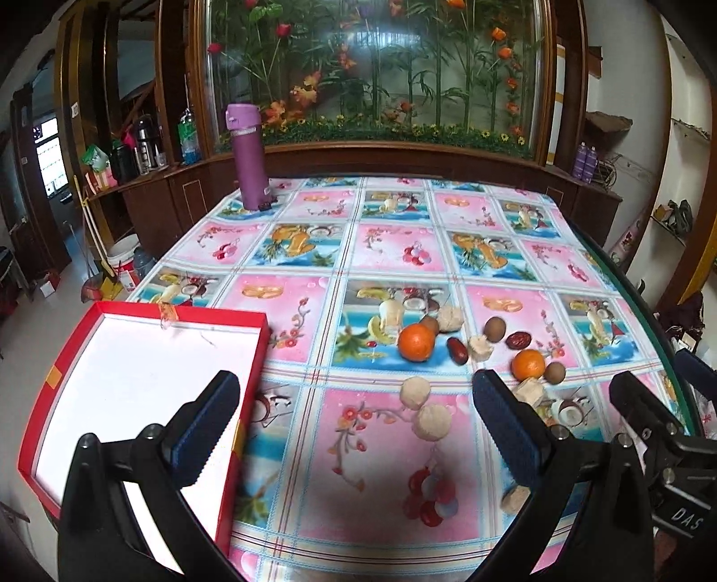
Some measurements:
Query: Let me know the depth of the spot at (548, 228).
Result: The depth is 462mm.
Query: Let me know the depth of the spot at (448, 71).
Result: The depth is 952mm.
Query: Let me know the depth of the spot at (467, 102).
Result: The depth is 1048mm.
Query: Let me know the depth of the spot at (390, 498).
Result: The depth is 151mm.
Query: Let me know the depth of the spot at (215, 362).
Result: The depth is 234mm.
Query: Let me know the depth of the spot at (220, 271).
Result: The depth is 354mm.
